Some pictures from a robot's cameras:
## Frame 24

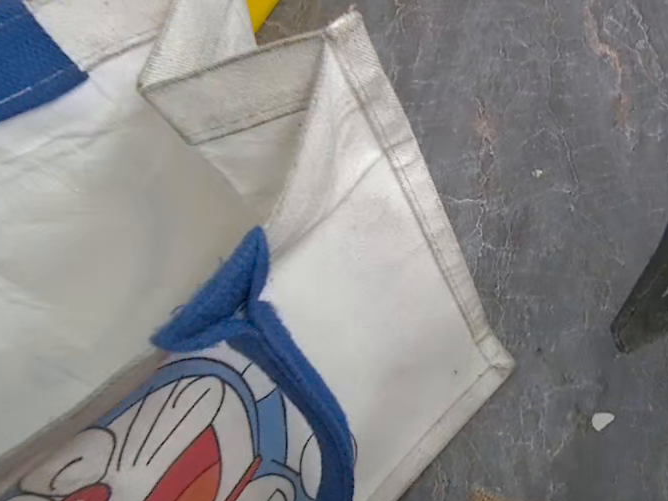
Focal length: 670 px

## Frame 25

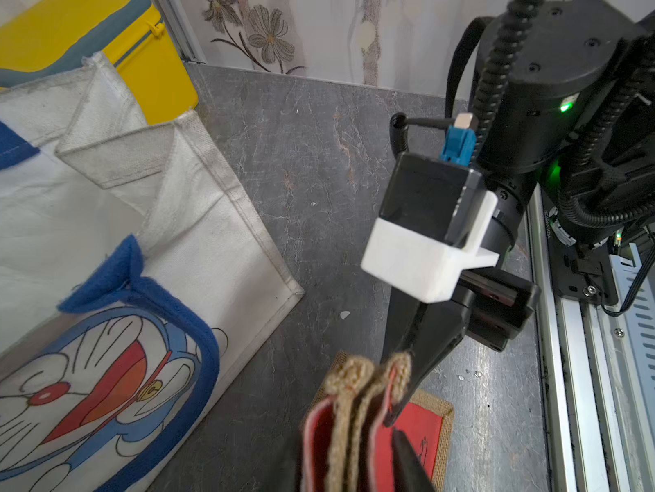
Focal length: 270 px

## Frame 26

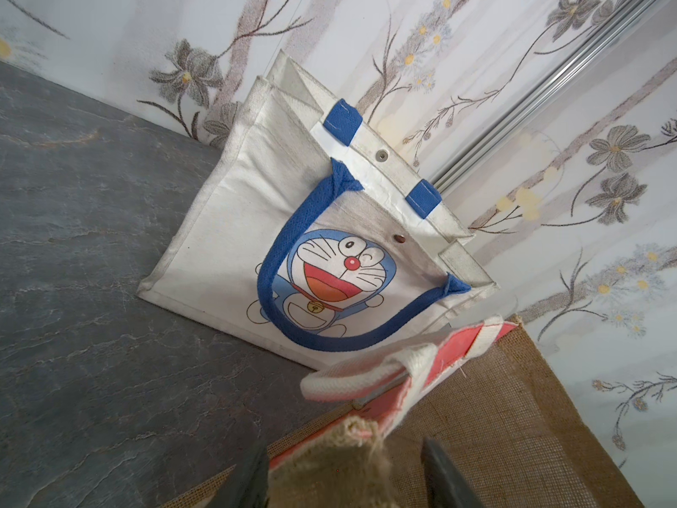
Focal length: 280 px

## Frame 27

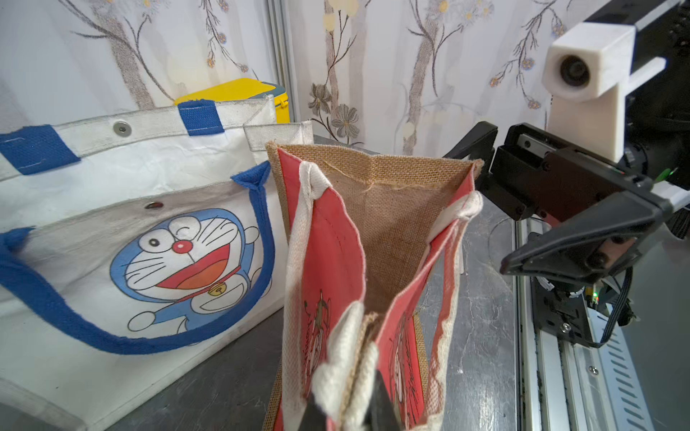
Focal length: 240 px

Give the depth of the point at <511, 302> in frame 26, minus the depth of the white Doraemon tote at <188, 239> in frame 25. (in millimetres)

457 mm

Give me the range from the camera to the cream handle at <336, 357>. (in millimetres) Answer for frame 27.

about 71 mm

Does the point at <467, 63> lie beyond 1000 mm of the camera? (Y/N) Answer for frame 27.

N

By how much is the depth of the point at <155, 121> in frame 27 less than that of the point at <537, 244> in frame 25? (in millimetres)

71 mm

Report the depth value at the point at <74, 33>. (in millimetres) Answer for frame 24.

about 266 mm

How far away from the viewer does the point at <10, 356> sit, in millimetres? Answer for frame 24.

about 335 mm

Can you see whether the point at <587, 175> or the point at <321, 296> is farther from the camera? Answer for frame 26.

the point at <587, 175>

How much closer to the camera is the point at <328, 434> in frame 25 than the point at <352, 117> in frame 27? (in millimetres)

585 mm

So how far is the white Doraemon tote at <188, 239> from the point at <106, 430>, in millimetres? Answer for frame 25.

about 158 mm

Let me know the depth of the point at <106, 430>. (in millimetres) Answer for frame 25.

about 225 mm

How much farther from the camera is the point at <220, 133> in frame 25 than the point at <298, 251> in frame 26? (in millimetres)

174 mm

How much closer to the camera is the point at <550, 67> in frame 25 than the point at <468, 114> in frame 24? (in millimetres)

332 mm

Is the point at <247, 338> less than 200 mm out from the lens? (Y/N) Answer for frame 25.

N

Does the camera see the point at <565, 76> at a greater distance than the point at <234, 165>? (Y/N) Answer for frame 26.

Y

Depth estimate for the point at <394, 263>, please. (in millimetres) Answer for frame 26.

about 288 mm

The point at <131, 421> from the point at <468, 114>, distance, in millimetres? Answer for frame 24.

about 291 mm

